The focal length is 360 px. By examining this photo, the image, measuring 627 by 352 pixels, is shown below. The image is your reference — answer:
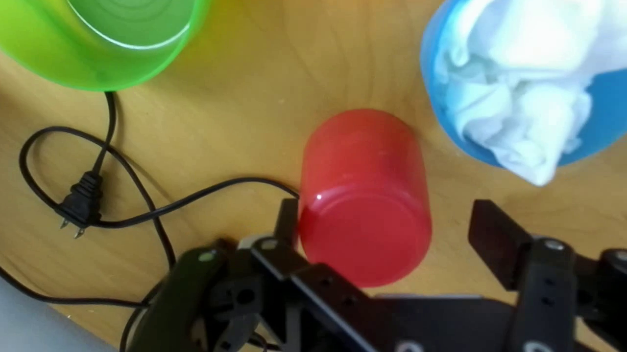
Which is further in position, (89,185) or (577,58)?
(89,185)

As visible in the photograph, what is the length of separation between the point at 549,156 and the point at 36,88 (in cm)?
27.6

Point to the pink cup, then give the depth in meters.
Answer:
(362, 235), 0.148 meters

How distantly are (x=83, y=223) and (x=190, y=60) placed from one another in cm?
13.2

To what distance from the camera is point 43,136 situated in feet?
0.773

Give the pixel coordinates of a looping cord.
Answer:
(137, 181)

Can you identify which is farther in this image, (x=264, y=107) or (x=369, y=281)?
(x=264, y=107)

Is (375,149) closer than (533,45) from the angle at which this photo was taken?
No

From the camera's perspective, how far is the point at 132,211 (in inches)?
9.90

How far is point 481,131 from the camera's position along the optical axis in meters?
0.127

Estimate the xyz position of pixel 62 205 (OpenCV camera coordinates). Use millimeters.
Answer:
(-168, 18, 238)

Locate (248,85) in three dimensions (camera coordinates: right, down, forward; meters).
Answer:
(-0.039, -0.053, 0.208)

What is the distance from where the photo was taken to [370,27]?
0.190 m

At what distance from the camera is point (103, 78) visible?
0.583 ft

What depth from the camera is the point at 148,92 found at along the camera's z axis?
0.708ft

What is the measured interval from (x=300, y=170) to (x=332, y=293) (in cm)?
14.2

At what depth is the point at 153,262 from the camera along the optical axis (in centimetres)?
27.0

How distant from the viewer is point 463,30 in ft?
0.377
